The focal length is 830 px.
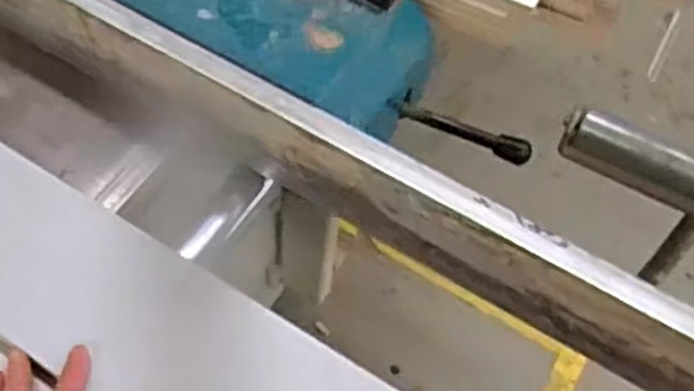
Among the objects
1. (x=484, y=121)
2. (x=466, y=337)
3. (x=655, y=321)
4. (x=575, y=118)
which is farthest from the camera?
(x=484, y=121)

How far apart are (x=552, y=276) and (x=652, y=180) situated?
0.842ft

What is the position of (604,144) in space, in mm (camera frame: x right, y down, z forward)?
(235, -47, 769)

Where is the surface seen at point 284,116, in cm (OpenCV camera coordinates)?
(-4.7, -5.9, 61.4)

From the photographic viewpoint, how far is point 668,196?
0.775 meters

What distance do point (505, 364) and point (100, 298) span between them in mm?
1070

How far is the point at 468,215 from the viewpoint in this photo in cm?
57.6

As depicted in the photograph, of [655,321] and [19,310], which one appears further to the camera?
[19,310]

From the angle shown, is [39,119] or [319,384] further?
[39,119]

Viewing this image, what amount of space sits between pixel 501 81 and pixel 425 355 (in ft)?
2.331

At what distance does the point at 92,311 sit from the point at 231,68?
213 millimetres

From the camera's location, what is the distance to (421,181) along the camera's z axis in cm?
59.7

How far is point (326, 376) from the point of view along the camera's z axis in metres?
0.579

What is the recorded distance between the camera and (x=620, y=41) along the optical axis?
6.485 feet

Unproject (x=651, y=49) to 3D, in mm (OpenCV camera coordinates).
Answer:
(750, -359, 2071)

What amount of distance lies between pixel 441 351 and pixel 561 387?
226mm

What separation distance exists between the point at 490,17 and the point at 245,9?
9.19 inches

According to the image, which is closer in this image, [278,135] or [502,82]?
[278,135]

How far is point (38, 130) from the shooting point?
0.702 m

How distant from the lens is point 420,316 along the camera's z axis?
154.2cm

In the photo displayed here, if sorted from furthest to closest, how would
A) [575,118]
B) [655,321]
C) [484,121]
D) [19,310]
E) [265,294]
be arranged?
[484,121] > [265,294] > [575,118] > [19,310] > [655,321]

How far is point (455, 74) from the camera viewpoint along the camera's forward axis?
1.893 metres

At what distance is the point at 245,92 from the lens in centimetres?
62.2
